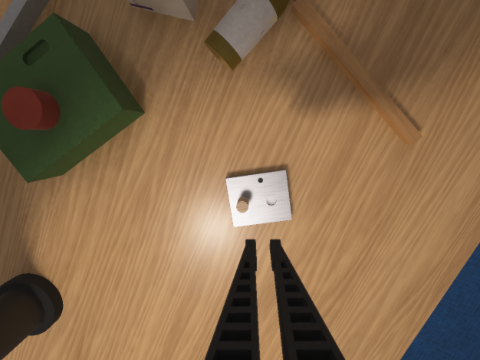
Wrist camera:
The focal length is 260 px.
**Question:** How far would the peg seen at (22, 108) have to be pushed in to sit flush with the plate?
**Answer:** 2cm

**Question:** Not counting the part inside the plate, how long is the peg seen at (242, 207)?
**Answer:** 2cm

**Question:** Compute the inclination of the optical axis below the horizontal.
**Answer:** 79 degrees

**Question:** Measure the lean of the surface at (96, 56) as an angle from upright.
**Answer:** 0 degrees

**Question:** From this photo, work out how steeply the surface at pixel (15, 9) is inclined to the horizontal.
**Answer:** 1 degree

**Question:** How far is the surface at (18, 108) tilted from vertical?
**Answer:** 90 degrees

